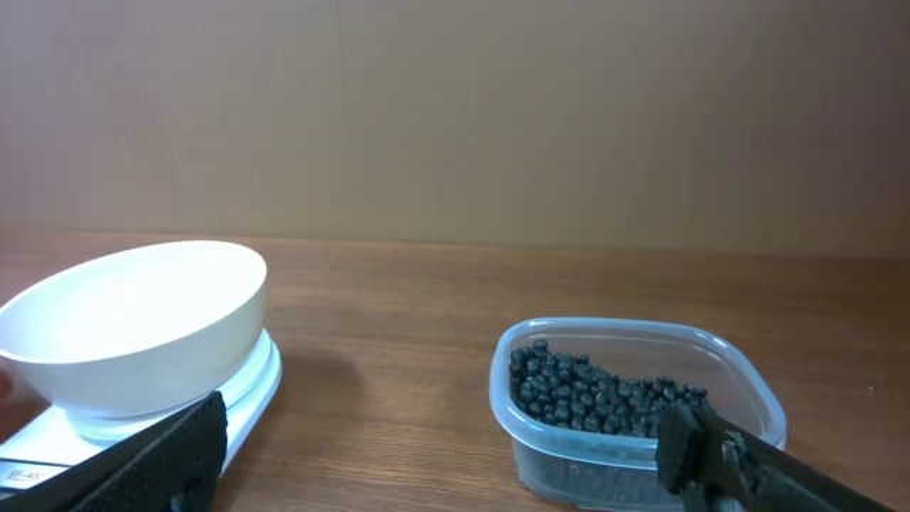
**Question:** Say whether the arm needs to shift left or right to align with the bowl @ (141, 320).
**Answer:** left

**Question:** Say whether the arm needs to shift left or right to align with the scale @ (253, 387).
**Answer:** left

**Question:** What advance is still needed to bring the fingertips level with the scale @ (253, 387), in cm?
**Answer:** 19.5cm

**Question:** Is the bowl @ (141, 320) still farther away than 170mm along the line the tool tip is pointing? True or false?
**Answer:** true

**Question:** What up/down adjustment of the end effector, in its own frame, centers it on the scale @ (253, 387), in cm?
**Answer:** 15.9cm down

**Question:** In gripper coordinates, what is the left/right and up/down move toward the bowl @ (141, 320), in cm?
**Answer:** 25.7cm left, then 13.5cm down

